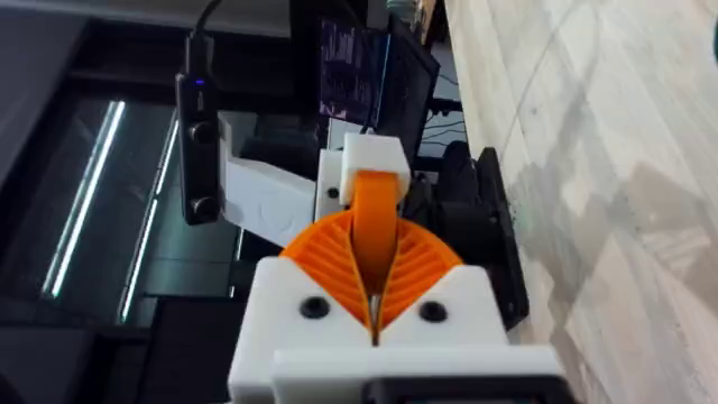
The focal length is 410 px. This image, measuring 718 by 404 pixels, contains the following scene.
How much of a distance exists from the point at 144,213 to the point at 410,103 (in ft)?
8.720

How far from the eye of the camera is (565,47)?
0.343 m

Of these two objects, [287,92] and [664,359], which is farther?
[287,92]

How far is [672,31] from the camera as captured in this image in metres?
0.234

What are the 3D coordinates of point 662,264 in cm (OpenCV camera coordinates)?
(16.6, 3.8, 22.9)

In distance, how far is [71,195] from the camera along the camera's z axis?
283.5 cm

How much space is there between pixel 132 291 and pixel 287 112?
1.735m

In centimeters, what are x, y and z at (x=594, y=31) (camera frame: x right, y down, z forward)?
(17.2, -12.2, 30.6)

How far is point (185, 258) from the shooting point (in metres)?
3.007

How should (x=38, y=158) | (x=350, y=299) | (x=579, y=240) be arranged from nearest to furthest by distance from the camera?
1. (x=350, y=299)
2. (x=579, y=240)
3. (x=38, y=158)

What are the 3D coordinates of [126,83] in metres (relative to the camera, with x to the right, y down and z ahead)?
(-1.804, -0.851, 3.111)

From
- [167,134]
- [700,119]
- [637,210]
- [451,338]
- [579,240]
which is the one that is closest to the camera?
[451,338]

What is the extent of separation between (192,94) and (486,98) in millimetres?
353

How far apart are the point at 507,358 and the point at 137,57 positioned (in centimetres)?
376.1

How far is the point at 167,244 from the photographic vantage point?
9.917 ft

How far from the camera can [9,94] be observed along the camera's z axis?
2.739 metres

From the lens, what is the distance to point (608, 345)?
0.872ft

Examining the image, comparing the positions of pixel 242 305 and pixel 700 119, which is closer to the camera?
pixel 700 119

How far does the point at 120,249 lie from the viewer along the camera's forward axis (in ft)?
9.369

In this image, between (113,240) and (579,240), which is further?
(113,240)

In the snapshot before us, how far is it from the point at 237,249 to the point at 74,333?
4.130 feet

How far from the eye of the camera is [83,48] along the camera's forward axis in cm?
315.2

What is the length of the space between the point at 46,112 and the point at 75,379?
1.883 meters
